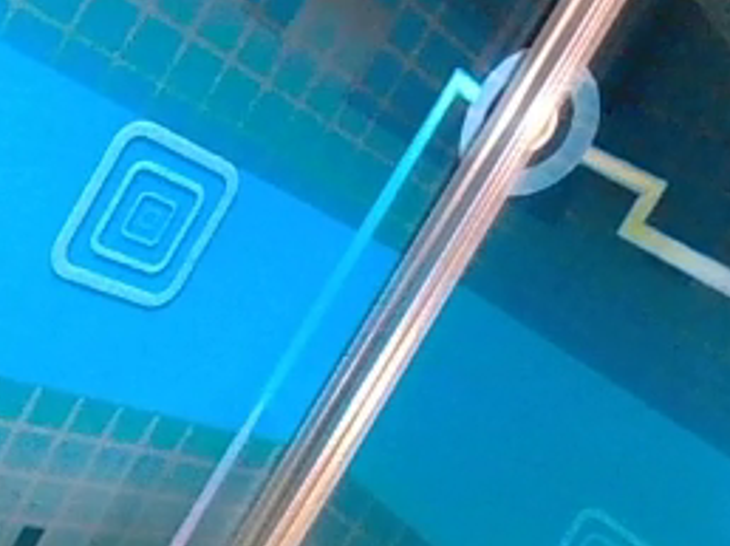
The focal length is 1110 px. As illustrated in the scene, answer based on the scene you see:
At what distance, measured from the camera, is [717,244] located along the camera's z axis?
81.1 cm

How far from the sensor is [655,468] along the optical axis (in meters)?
0.80

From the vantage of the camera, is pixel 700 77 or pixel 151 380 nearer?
pixel 151 380

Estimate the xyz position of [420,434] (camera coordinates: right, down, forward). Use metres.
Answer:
(0.046, 0.134, 0.910)

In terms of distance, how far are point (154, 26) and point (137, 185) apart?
10.4 cm

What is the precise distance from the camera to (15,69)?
613 millimetres

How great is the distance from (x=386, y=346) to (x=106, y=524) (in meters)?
0.26

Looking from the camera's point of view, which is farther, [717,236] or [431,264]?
[431,264]

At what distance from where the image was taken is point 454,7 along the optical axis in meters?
0.83

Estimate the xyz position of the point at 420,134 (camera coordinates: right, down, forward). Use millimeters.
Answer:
(43, -109, 871)

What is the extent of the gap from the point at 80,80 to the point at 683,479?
491mm

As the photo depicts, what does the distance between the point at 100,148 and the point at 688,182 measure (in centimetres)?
43.7

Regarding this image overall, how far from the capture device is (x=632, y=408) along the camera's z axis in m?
0.82

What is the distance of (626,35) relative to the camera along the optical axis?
895 mm

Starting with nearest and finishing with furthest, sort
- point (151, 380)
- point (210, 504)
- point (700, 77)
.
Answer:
1. point (151, 380)
2. point (700, 77)
3. point (210, 504)

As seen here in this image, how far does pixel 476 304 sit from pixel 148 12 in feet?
1.25

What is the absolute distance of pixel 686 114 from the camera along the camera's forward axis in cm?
85.0

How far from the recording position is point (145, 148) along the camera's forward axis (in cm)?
69.9

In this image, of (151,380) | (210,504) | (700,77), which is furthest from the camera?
(210,504)

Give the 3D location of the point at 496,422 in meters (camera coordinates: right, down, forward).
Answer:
(0.105, 0.120, 0.876)

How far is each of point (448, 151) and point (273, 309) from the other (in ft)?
0.64

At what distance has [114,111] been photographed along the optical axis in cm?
66.9
